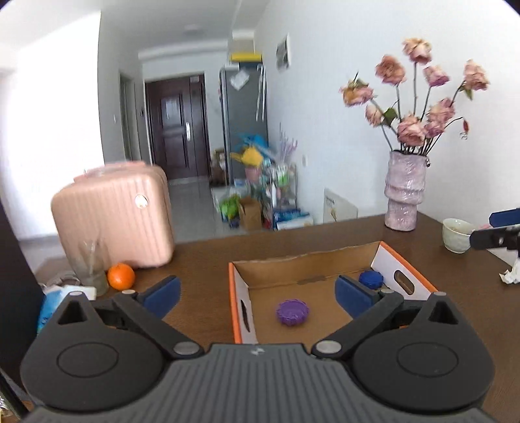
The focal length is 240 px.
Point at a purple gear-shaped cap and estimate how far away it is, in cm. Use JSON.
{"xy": [292, 311], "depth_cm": 38.5}
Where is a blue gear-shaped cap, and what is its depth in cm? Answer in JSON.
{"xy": [370, 279], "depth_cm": 44.7}
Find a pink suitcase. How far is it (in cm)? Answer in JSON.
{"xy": [114, 218], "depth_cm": 47.7}
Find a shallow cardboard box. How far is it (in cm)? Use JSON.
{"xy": [402, 263], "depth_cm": 40.6}
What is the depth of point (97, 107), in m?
2.01
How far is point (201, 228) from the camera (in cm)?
264.7
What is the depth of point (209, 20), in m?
2.58
